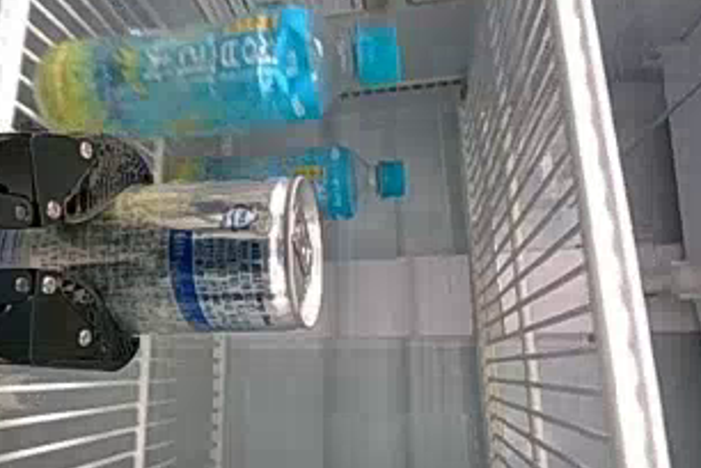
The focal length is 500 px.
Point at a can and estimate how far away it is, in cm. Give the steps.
Pixel: (195, 255)
Endpoints: (117, 195), (125, 328)
Span in pixels = √((125 - 117)² + (328 - 195)²) = 133 px
Real span ≈ 4.4 cm
Depth = focal length · real span / span in pixels = 500 · 4.4 / 133 = 16.5 cm
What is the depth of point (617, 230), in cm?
18.0
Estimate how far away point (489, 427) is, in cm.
46.9
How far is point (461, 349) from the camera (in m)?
0.51
